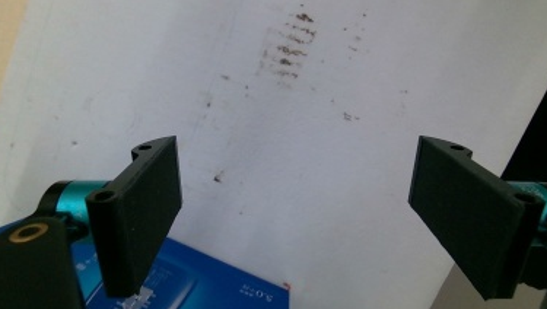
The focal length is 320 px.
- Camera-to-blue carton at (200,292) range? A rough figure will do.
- I'd estimate 273 mm.
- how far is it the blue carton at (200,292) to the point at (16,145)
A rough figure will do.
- They're about 250 mm apart.
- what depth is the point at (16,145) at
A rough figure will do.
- It's about 327 mm away.
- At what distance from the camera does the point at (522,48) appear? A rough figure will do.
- I'd estimate 297 mm.
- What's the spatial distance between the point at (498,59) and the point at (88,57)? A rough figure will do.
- Just about 399 mm.
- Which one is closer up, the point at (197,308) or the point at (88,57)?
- Looks like the point at (197,308).
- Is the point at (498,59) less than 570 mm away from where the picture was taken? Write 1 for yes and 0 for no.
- 1
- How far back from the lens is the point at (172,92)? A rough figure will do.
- Roughly 313 mm.
